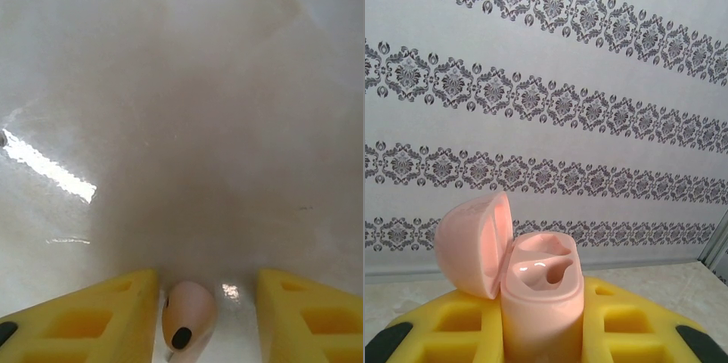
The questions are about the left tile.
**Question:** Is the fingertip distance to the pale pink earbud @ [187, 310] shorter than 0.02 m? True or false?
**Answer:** True

